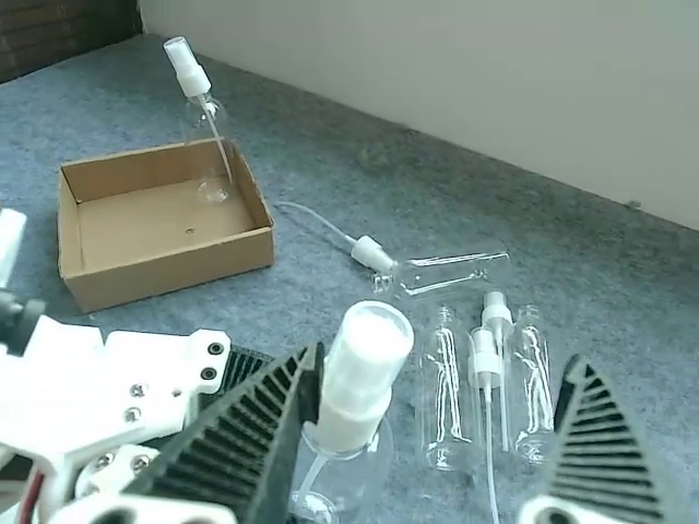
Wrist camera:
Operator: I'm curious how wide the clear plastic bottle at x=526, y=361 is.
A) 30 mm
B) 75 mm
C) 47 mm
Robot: A) 30 mm
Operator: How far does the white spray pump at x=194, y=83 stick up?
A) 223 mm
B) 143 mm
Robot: B) 143 mm
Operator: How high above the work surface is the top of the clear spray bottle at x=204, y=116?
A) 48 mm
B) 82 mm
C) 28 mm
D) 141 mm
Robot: D) 141 mm
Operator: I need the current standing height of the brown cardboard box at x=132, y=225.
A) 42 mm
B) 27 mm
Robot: A) 42 mm
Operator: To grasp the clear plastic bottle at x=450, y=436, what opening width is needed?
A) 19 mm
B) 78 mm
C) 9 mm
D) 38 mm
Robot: D) 38 mm
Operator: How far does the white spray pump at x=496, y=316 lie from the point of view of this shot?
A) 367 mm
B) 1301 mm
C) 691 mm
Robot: A) 367 mm
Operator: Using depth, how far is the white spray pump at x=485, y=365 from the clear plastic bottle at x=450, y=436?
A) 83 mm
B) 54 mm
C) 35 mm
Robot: B) 54 mm
